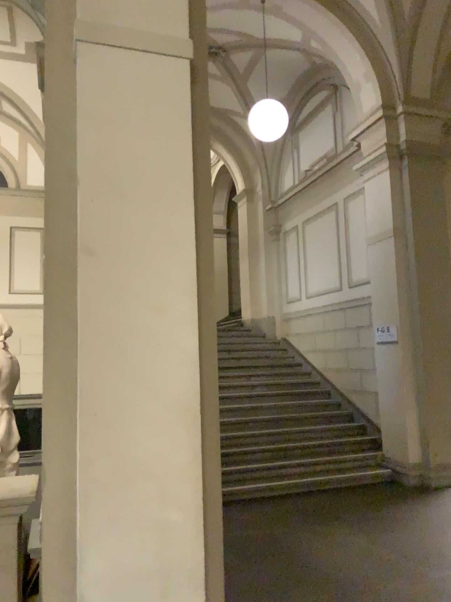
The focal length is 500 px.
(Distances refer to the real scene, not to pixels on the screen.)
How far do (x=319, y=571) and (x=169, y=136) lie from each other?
3.22 meters

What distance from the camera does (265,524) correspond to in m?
4.65

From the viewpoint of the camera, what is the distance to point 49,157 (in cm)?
246

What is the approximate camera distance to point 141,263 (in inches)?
92.0

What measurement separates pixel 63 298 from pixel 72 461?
0.75 m

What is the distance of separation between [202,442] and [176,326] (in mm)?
577

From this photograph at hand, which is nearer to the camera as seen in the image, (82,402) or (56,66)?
(82,402)

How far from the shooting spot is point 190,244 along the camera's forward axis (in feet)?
7.87

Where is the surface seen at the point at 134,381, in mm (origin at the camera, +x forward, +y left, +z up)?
(2260, 420, -370)

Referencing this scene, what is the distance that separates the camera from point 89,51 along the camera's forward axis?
93.4 inches

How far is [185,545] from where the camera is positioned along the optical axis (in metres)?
2.24

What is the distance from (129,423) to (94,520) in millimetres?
421

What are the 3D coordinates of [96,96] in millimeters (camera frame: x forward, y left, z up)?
(2363, 617, 961)

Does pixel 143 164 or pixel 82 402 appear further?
pixel 143 164

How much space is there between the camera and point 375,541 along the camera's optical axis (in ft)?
13.5

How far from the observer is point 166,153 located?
242 cm

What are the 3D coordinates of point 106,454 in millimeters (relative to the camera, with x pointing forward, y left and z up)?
(2184, 529, -677)

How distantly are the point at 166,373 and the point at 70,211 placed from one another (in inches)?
35.8

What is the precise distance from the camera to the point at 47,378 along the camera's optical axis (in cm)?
232

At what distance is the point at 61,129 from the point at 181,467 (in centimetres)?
171
